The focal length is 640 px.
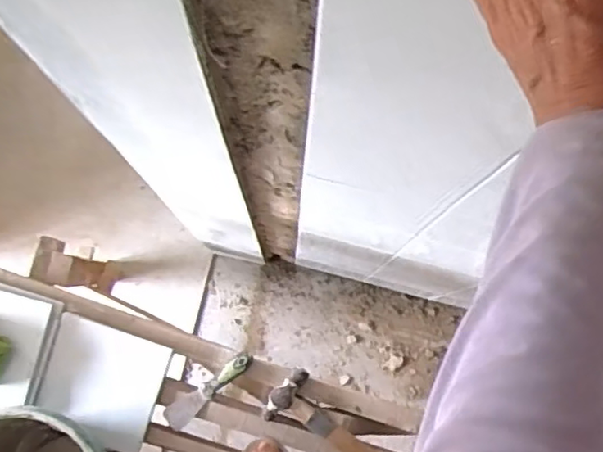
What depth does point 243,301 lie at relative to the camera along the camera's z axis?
196.1 centimetres

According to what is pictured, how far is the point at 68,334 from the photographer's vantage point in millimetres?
1102

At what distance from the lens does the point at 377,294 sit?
1962mm

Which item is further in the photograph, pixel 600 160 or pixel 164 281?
pixel 164 281

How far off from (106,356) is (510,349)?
3.237 feet

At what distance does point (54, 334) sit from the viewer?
1089 mm

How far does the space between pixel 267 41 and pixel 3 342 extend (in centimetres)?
79.6

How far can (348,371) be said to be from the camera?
6.337 ft

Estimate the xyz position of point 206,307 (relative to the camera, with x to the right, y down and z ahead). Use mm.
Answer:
(-292, 253, 1939)

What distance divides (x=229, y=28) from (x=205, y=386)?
705 mm

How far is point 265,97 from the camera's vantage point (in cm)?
67.8

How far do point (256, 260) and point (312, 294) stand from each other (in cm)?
20.3

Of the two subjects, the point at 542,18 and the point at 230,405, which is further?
the point at 230,405

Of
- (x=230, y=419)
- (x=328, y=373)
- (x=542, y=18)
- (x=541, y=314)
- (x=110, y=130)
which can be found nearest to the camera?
(x=541, y=314)

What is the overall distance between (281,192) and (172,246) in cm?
97.3

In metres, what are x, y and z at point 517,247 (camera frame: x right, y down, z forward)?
(0.096, 0.010, 0.282)

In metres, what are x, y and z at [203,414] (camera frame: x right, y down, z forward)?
(-0.174, 0.336, 1.100)

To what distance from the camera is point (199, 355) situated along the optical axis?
3.631 feet

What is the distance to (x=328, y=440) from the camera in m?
1.084

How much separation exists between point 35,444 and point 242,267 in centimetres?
100.2

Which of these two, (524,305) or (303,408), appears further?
(303,408)

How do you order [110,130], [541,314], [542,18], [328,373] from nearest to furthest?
[541,314], [542,18], [110,130], [328,373]

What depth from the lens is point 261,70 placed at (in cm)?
61.5
